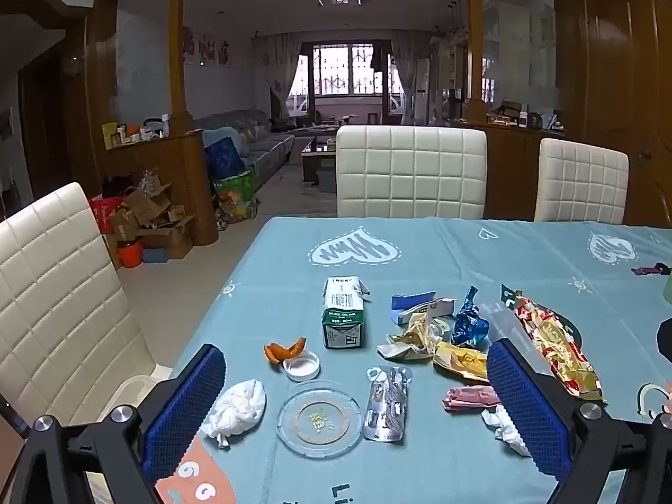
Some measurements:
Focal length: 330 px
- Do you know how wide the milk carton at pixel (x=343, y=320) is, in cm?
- Approximately 4.8 centimeters.
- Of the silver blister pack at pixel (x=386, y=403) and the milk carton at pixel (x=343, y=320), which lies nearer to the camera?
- The silver blister pack.
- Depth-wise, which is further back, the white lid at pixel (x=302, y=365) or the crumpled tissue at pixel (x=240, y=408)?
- The white lid.
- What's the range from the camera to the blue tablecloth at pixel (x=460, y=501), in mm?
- Approximately 204 millimeters.
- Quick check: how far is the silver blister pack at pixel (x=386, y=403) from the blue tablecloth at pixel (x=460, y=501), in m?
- Approximately 0.128 meters.
